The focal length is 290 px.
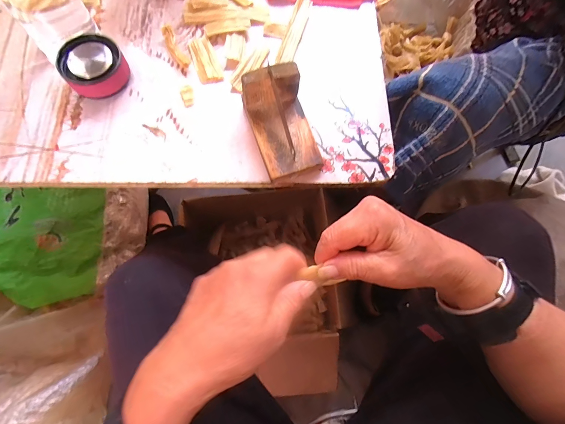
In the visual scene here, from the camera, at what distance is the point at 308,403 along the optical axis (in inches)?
26.72

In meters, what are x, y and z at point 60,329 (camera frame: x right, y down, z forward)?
(-0.394, 0.208, 0.524)

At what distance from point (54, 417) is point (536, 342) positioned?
59.3cm

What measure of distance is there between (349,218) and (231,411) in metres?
0.256

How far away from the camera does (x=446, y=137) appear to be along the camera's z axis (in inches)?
15.66

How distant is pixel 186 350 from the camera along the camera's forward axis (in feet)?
0.629

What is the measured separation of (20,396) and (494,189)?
3.277 feet

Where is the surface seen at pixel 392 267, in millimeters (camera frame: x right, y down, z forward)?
(83, 42, 223)

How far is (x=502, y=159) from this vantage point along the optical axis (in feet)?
2.881

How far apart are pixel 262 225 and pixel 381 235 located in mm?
527

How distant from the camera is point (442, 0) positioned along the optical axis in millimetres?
582

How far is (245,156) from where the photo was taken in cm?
33.6

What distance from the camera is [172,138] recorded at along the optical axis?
33.8 centimetres

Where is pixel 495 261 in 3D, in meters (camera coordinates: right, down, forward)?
(0.189, 0.044, 0.262)

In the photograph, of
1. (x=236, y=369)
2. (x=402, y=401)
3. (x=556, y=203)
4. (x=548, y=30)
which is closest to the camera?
(x=236, y=369)

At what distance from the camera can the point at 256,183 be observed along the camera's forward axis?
331mm

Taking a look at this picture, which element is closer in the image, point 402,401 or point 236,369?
point 236,369

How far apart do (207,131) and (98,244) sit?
1.403ft

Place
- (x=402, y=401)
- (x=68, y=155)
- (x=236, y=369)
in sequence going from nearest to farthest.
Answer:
(x=236, y=369) → (x=68, y=155) → (x=402, y=401)

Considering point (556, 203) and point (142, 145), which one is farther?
point (556, 203)

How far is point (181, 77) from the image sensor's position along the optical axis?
362mm

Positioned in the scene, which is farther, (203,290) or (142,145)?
(142,145)

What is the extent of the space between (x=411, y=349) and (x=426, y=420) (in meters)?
0.075
